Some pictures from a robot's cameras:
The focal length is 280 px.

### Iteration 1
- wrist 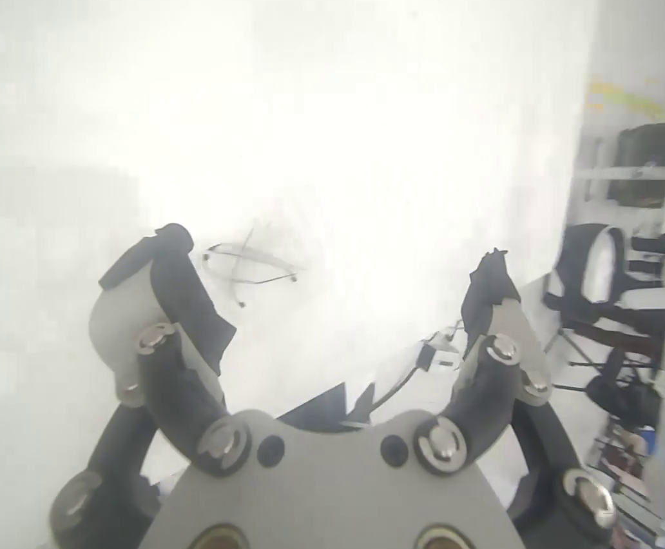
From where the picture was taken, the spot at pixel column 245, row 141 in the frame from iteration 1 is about 0.23 m away.

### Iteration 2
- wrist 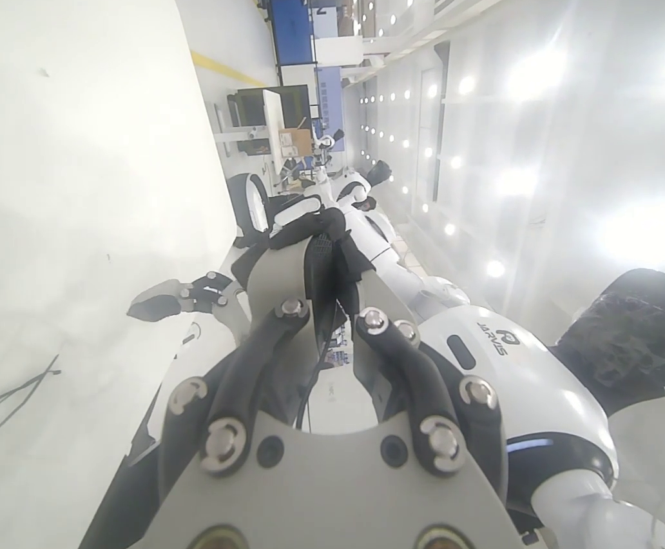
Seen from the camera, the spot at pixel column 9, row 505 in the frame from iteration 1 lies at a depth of 0.22 m.
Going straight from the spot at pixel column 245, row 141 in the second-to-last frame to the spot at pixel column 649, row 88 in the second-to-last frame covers 3.89 m.
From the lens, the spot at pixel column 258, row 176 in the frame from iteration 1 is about 0.25 m away.
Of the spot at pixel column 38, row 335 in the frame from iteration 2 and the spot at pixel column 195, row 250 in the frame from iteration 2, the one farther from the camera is the spot at pixel column 195, row 250 in the frame from iteration 2.
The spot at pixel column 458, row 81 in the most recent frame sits 5.07 m from the camera.
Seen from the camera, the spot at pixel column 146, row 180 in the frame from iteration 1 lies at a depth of 0.21 m.
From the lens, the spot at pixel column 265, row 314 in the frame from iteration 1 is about 0.29 m away.
